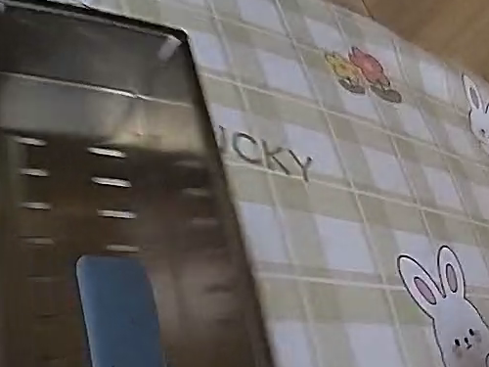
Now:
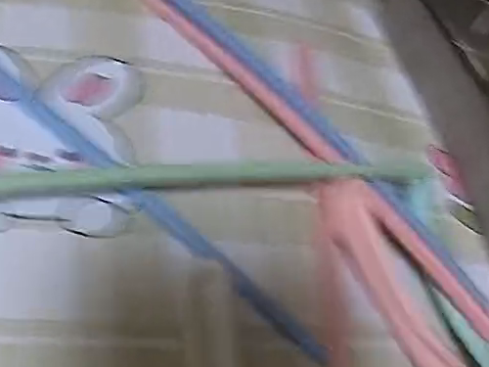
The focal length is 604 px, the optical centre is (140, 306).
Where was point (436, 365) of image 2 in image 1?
out of view
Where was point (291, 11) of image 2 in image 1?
out of view
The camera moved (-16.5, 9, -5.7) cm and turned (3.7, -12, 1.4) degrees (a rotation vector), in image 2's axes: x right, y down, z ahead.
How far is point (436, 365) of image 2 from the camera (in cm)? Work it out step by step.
Match in image 1: out of view, so can't triangulate
Estimated depth ≈ 19.3 cm
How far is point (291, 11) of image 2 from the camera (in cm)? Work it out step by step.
Match in image 1: out of view, so can't triangulate
Estimated depth ≈ 29.3 cm
